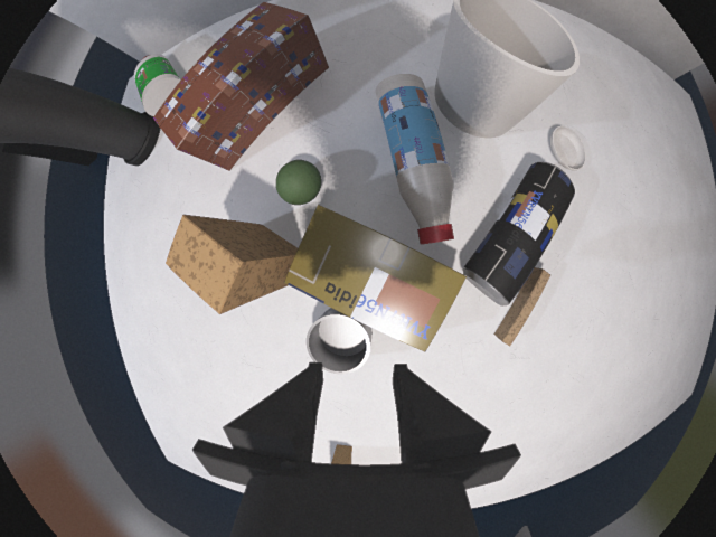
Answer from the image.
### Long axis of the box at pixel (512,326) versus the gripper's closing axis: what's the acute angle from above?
61°

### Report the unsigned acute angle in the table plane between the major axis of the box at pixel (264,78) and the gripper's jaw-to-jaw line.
47°

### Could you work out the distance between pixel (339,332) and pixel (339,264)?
0.084 m

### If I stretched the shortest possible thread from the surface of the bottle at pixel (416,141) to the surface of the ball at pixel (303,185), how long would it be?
0.065 m

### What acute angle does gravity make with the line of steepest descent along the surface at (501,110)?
1°

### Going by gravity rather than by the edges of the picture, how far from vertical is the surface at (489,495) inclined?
90°

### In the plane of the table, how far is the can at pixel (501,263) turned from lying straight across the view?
53°

